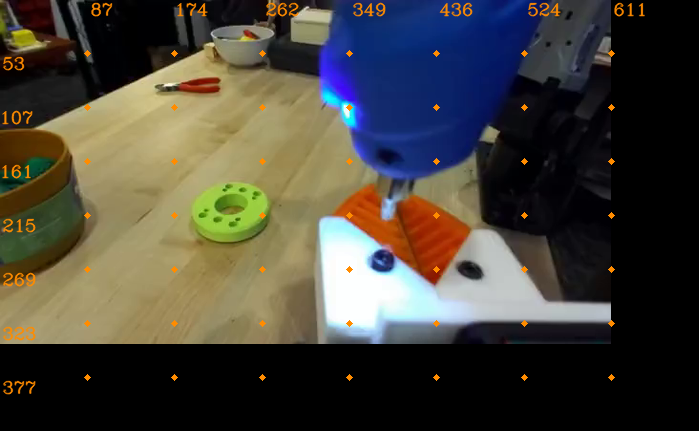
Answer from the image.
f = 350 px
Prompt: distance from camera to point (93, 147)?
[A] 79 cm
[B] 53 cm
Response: B

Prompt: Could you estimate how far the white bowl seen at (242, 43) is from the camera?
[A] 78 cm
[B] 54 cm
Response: A

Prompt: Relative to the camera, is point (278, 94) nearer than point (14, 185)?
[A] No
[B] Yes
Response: A

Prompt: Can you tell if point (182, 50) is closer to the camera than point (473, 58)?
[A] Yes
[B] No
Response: B

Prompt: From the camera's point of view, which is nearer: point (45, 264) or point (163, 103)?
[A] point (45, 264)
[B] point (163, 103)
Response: A

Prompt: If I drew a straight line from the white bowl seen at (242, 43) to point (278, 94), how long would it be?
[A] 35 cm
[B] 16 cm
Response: B

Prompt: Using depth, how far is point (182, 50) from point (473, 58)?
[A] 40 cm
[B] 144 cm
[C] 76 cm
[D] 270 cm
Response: D

